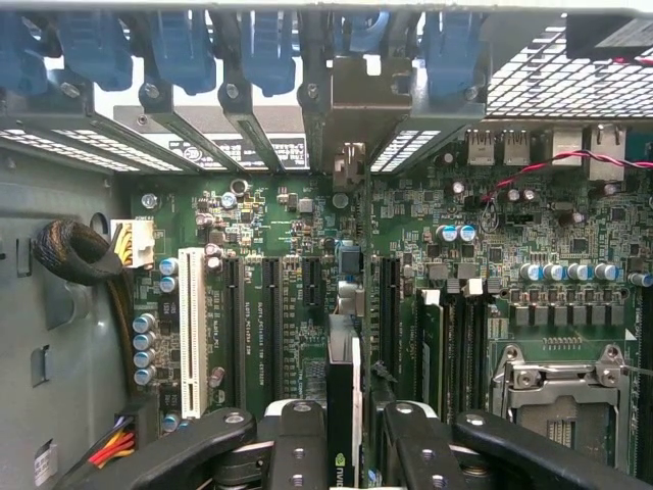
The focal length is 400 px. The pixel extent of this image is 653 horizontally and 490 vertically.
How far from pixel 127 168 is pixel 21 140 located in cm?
6.4

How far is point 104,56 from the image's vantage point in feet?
0.296

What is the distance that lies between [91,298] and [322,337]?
114mm

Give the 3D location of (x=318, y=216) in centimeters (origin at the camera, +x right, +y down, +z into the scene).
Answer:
(-0.4, -1.7, 21.2)

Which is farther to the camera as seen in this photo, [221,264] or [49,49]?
[221,264]

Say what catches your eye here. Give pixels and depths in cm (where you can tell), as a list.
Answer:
- green motherboard (306,236): 21.3 cm
- thin dark gpu card (343,383)

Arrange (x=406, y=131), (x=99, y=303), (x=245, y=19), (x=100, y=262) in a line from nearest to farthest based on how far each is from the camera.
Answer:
(x=245, y=19), (x=406, y=131), (x=100, y=262), (x=99, y=303)

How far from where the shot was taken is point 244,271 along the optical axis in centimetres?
21.2

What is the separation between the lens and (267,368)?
21.3 cm

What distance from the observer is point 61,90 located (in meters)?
0.100

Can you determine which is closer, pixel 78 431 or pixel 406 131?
pixel 406 131

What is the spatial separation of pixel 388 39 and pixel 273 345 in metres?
0.160

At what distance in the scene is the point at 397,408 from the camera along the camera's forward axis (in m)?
0.110

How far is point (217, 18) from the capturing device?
88mm

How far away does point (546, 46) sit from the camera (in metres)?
0.107

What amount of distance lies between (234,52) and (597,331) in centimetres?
22.8

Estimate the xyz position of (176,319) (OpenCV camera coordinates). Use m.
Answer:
(-0.079, 0.037, 0.211)

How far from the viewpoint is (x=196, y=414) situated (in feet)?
0.661
